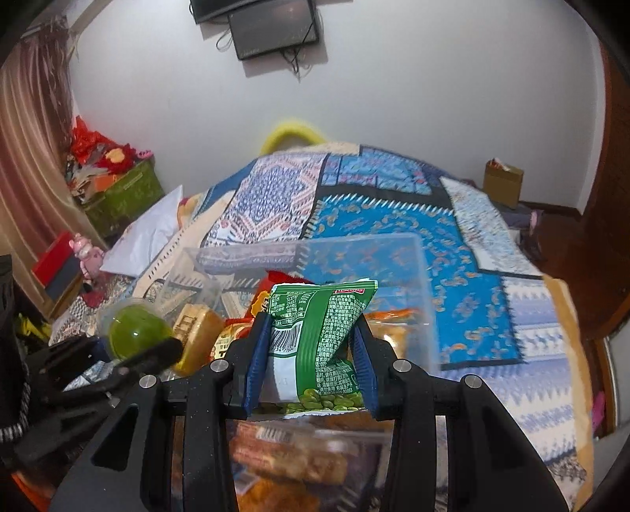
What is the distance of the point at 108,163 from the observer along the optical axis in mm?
1045

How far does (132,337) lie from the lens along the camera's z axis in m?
0.13

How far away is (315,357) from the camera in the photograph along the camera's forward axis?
0.10m

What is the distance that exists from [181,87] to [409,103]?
1.22 metres

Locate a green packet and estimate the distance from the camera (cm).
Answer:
(323,335), 10.0 cm

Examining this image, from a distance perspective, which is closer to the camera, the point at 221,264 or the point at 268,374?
the point at 268,374

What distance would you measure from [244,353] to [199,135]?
1479 millimetres

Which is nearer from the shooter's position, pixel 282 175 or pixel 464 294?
pixel 464 294

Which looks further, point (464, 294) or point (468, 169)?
point (468, 169)

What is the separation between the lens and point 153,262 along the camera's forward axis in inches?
15.77

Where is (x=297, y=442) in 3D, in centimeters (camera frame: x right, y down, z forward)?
(-0.8, 13.5, 14.4)

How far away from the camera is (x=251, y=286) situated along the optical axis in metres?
0.30

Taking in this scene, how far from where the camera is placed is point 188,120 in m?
1.12

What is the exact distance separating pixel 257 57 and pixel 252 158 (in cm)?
58.8

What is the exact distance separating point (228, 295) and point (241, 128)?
3.830 feet

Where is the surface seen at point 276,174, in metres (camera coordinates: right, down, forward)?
(-0.058, -0.160, 0.429)

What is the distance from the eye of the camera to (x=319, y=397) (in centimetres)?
8.9

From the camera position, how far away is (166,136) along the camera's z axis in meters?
1.20
